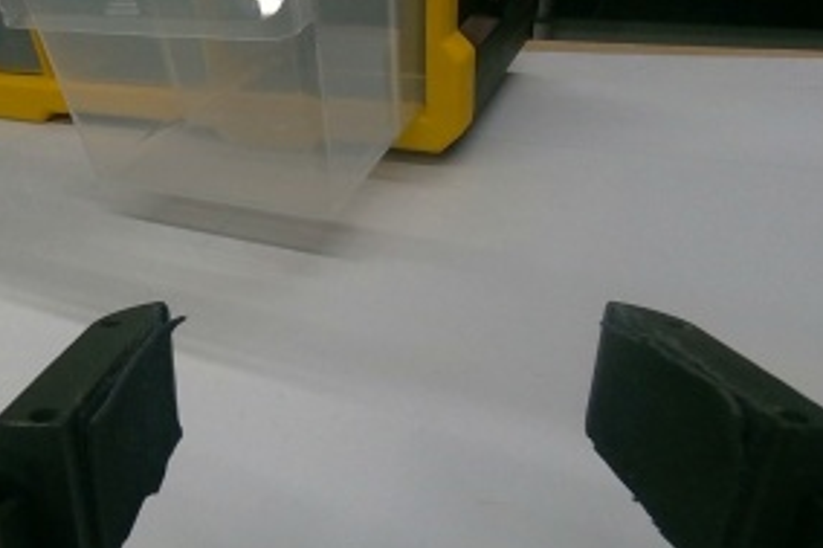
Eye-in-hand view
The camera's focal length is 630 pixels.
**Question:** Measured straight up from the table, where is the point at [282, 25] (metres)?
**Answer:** Approx. 0.092 m

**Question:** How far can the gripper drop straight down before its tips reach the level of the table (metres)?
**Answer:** Approx. 0.060 m

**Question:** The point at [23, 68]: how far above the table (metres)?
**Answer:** Approx. 0.028 m

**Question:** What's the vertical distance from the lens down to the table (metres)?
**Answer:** Approx. 0.137 m

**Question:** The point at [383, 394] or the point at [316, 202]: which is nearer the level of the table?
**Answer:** The point at [383, 394]

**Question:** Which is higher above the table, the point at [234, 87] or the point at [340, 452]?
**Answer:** The point at [234, 87]

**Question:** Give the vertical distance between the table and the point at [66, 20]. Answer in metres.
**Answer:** Approx. 0.091 m

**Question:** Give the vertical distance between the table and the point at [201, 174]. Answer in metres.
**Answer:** Approx. 0.033 m

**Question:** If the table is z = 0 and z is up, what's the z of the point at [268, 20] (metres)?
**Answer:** Approx. 0.093 m

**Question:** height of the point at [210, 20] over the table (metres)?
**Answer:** Approx. 0.092 m

